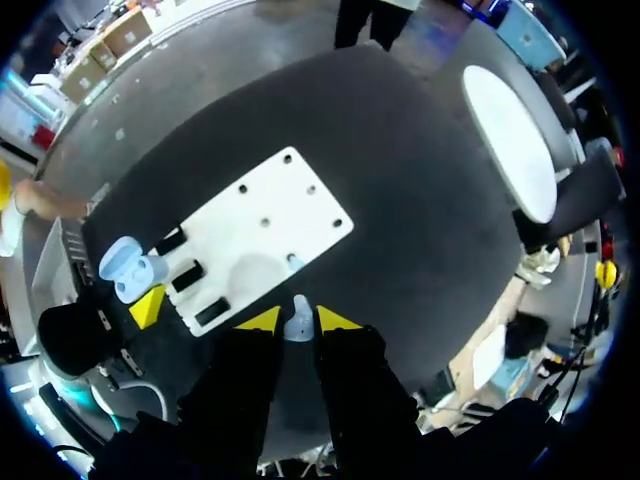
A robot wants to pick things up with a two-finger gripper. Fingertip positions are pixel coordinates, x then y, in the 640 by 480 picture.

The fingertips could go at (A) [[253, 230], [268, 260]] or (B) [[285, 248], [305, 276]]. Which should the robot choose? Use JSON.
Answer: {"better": "B", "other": "misses"}

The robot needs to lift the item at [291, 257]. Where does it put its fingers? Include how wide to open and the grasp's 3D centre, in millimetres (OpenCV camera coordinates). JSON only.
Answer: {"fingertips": [[287, 271], [303, 252]], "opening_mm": 33, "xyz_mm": [-16, 38, 280]}

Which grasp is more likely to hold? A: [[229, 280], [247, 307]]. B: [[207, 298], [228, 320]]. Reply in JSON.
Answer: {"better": "B", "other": "misses"}

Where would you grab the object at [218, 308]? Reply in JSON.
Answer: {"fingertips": [[208, 298], [224, 321]]}

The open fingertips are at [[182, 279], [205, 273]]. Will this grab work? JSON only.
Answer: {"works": false, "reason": "too_narrow"}

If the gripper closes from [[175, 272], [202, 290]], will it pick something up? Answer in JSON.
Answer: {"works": true}

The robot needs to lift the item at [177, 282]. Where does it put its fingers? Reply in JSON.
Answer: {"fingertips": [[186, 265], [201, 288]]}

